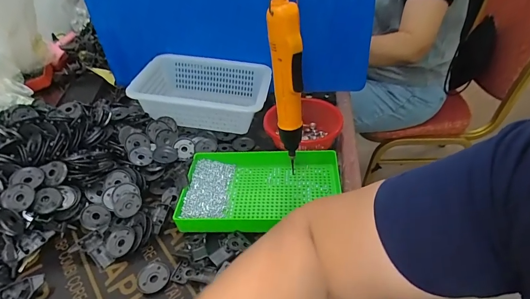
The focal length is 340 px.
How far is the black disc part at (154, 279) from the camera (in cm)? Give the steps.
Edge pixels: (154, 260), (153, 293)
Real size ≈ 4.4 cm
Apparent size = √((154 - 153)² + (293 - 260)²) = 33 px
Depth = focal length × real size / apparent size = 340 × 4.4 / 33 = 45.3 cm
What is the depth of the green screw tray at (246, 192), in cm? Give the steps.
Edge pixels: (181, 192), (341, 191)
Real size ≈ 25.6 cm
Apparent size = √((341 - 181)² + (192 - 191)²) = 160 px
Depth = focal length × real size / apparent size = 340 × 25.6 / 160 = 54.4 cm
